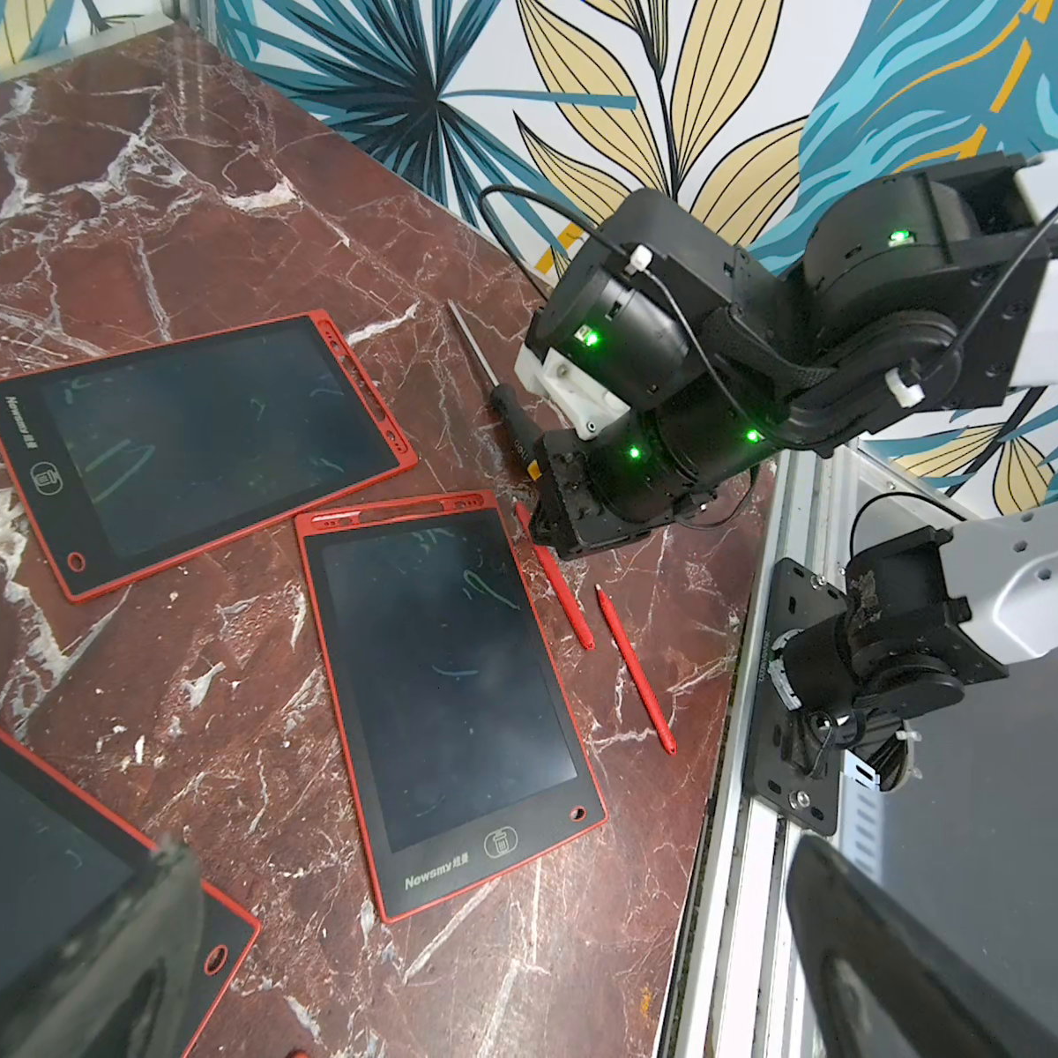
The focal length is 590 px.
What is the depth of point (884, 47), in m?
0.430
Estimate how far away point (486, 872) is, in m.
0.326
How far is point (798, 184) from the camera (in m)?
0.510
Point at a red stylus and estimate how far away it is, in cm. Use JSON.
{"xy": [667, 740], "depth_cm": 40.2}
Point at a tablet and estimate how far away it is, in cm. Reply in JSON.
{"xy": [174, 446], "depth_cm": 37.2}
